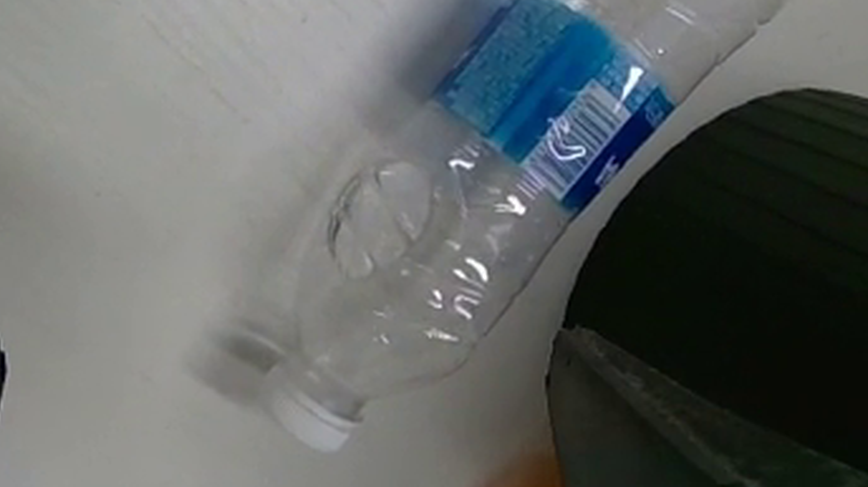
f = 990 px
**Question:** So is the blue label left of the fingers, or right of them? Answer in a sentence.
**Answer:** I'd say right.

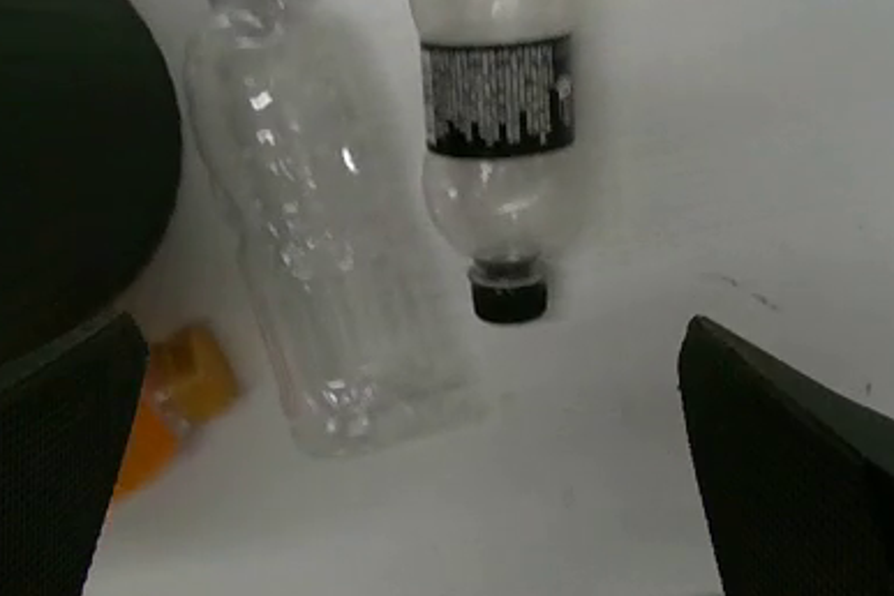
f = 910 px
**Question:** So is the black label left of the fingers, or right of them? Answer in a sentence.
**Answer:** I'd say right.

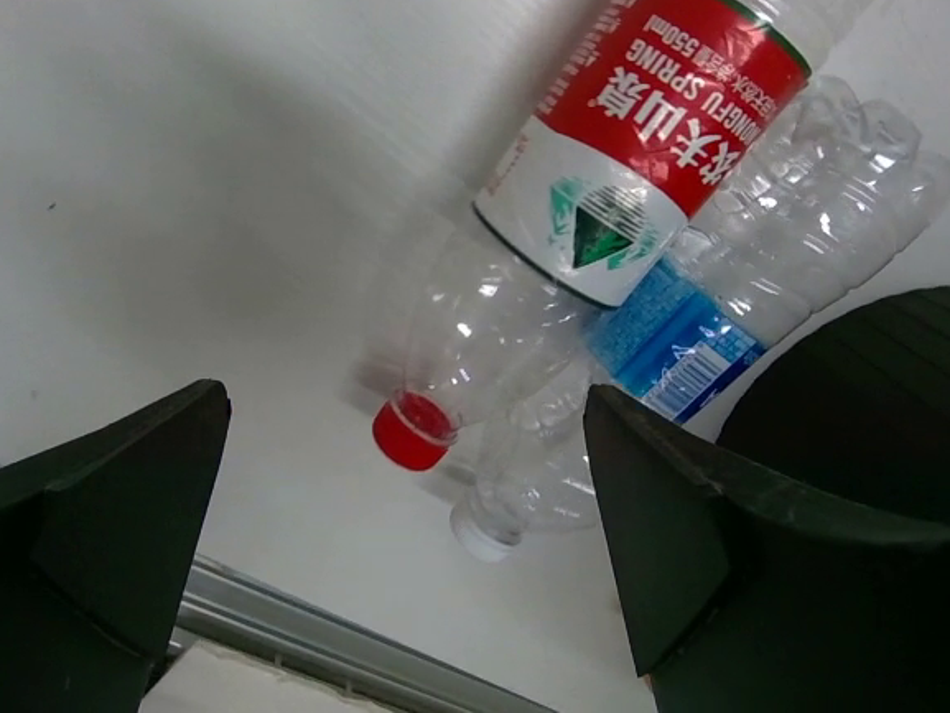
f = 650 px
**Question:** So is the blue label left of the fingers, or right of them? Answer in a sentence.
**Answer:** I'd say right.

